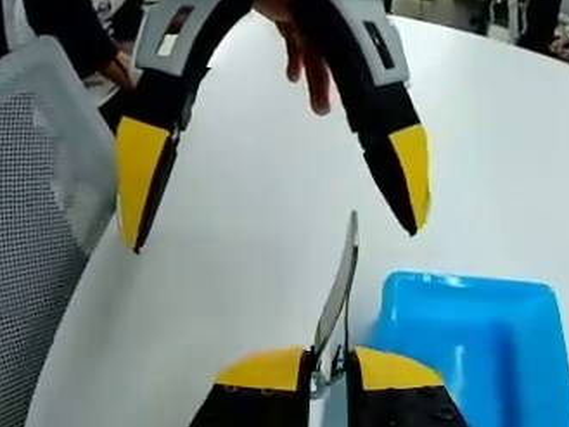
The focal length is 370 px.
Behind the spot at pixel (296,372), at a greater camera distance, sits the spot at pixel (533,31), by 168.5 cm.
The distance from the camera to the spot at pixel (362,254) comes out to 28.0 cm.
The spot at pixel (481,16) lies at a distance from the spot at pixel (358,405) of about 240.5 cm.
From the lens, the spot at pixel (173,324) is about 23.9 cm away.
